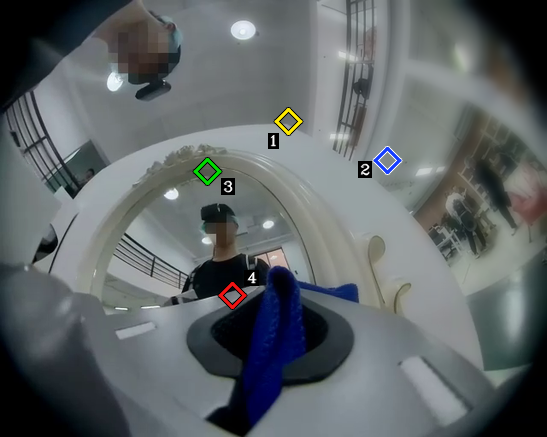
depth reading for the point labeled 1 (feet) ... 11.1
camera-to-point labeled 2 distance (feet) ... 5.9
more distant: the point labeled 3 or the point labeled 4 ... point labeled 3
